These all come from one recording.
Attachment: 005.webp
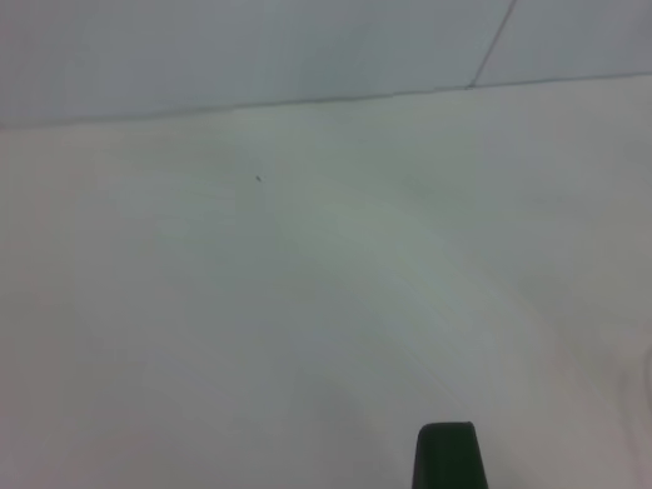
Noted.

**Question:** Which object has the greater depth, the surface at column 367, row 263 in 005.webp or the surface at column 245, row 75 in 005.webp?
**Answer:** the surface at column 245, row 75 in 005.webp

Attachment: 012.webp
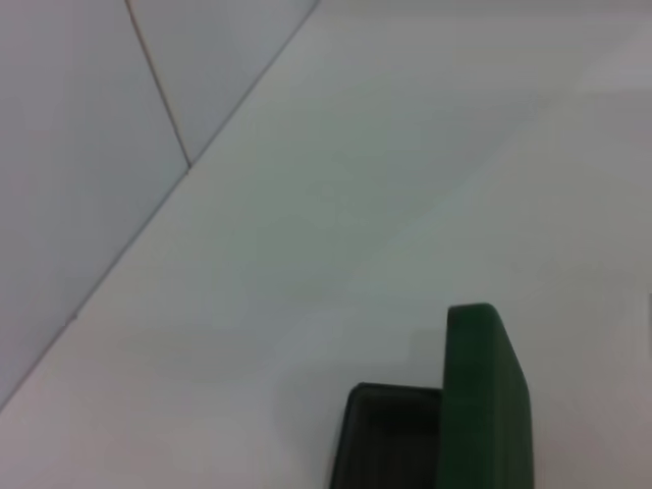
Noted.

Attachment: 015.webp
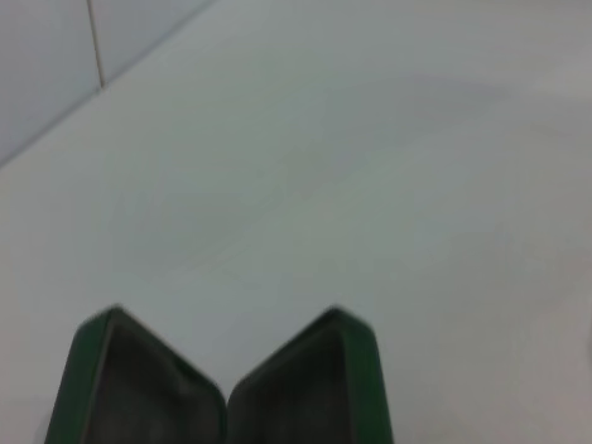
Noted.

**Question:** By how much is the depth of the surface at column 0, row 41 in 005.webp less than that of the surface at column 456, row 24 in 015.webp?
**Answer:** 0.207 meters

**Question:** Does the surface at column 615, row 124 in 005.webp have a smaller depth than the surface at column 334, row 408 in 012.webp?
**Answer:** no

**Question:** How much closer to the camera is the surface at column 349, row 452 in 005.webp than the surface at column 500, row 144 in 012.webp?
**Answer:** 0.114 meters

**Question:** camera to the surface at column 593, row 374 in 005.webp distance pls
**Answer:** approx. 0.394 meters

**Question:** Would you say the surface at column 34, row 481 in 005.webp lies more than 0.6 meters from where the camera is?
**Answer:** no

